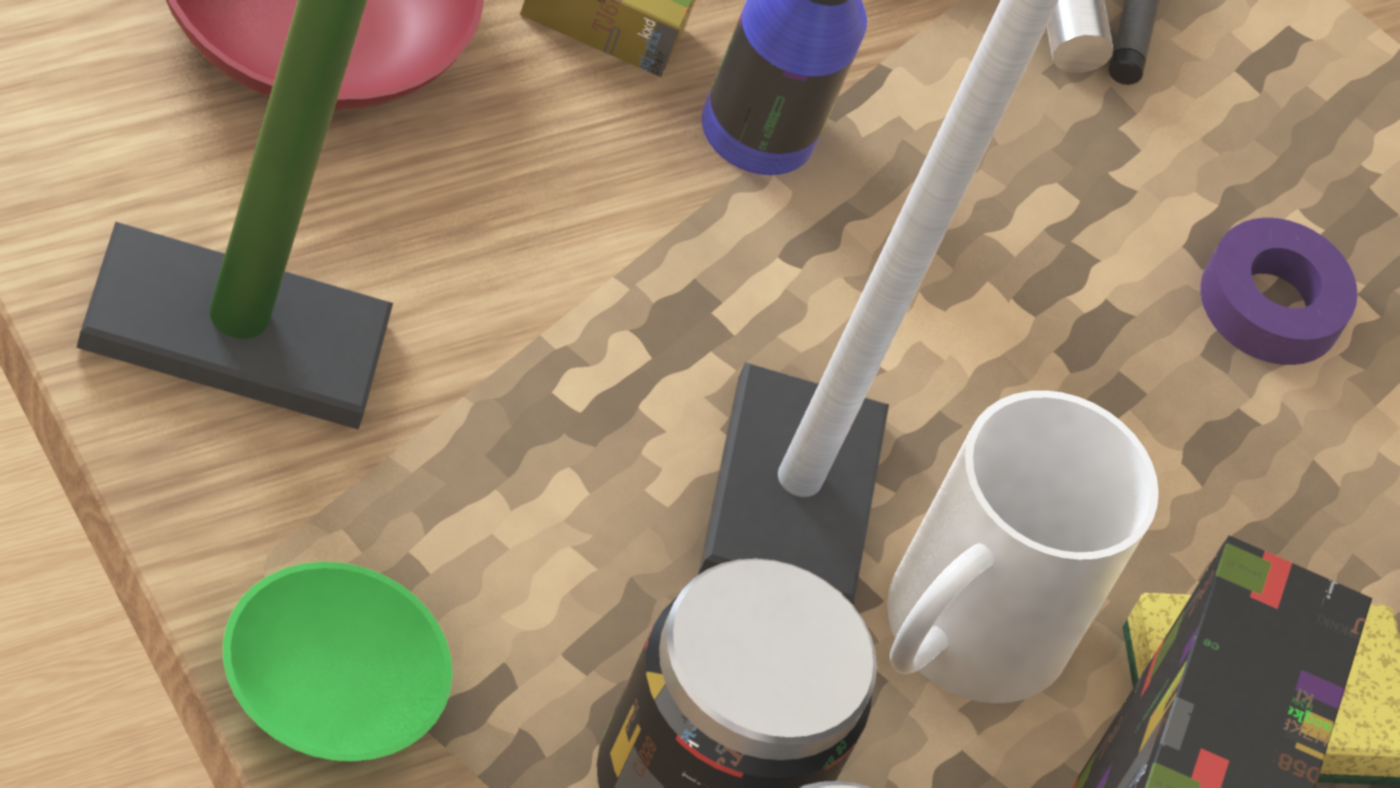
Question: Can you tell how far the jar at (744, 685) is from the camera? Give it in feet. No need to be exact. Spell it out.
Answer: six feet

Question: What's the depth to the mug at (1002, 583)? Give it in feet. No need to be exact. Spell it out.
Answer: six feet

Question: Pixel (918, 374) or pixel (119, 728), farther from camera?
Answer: pixel (119, 728)

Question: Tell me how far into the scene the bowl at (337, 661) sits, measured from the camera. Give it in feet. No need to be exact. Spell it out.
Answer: six feet

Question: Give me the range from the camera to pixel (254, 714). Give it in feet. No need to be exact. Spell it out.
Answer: six feet

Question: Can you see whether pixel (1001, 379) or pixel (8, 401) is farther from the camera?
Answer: pixel (8, 401)

